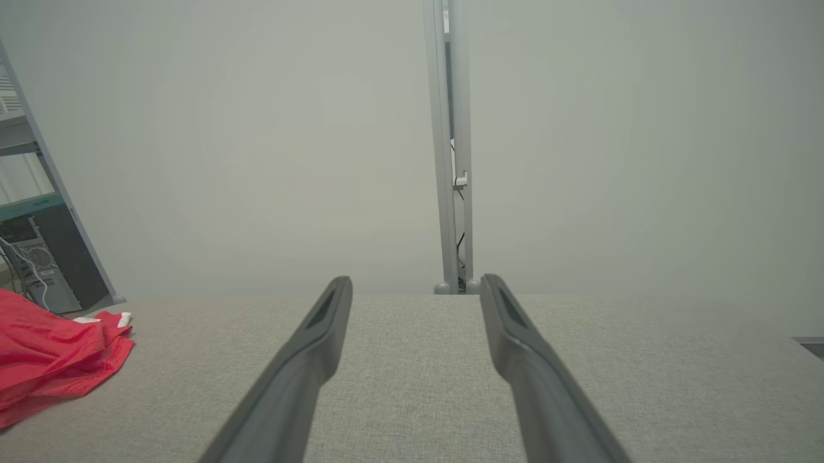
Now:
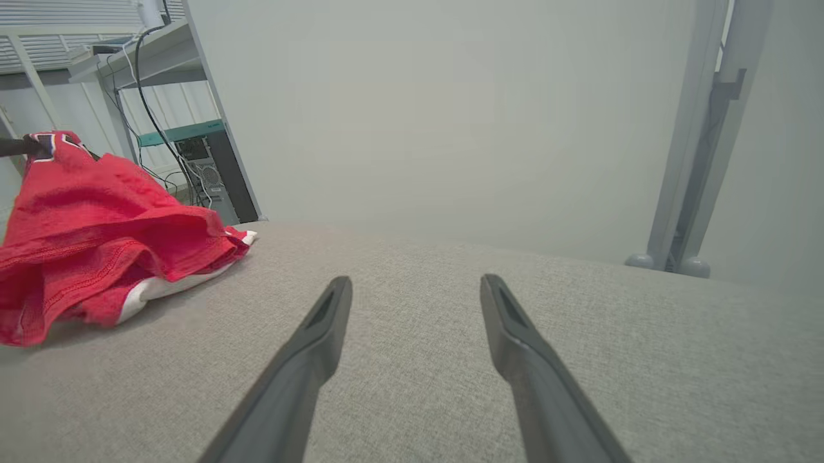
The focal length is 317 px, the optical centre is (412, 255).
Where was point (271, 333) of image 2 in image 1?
[169, 378]
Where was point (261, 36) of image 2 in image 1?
[114, 134]
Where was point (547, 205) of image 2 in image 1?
[377, 259]
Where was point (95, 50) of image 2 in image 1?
out of view
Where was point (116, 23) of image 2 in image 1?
out of view
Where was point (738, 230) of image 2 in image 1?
[487, 261]
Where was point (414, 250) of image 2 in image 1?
[272, 307]
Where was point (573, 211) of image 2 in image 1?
[394, 261]
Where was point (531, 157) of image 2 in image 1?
[360, 227]
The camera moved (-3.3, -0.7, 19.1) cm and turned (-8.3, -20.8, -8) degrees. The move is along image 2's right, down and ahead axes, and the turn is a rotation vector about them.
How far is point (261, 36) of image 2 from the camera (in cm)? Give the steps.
Same point in image 1: (114, 134)
Lens distortion: too large to triangulate
Depth ≈ 66.0 cm
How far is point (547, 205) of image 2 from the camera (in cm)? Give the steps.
Same point in image 1: (377, 259)
Lens distortion: small
With the camera's turn undone = (377, 259) rotated by (8.3, 20.8, 8) degrees = (497, 215)
Shift in x = 497 - 547 = -50 px
Pixels from centre = 497 - 412 = 85 px
Depth = (focal length · move right - pixels from centre · move ahead) / shift = (317 · (-3.3) - 85 · 19.1) / (-50) = (-1046.1 - 1623.5) / (-50) = -2669.6 / (-50) = 53.4 cm
